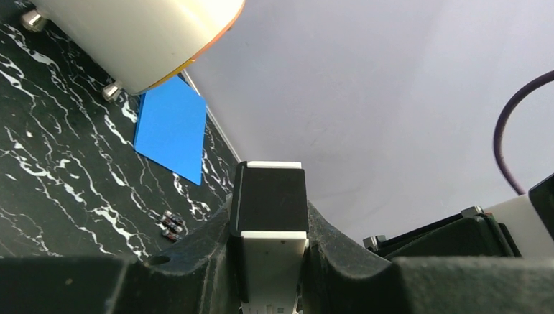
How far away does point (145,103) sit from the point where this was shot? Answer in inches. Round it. About 22 inches
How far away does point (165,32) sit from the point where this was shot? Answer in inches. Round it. About 15 inches
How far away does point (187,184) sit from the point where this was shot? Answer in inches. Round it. About 23 inches
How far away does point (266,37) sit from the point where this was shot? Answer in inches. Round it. About 29 inches
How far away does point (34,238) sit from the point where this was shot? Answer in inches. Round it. About 13 inches
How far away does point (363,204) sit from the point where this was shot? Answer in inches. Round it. About 34 inches
